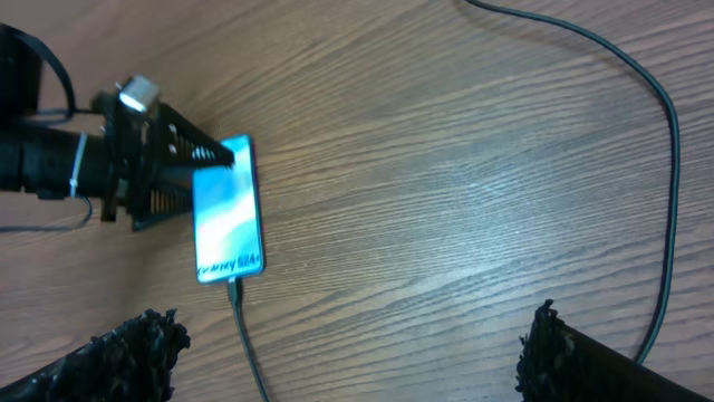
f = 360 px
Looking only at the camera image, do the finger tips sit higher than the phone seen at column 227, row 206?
no
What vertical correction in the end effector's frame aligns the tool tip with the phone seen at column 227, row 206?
down: 9.9 cm
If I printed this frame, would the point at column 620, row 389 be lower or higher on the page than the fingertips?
lower
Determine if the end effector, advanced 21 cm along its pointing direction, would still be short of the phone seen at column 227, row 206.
yes
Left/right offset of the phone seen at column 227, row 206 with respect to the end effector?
left: 14.0 cm
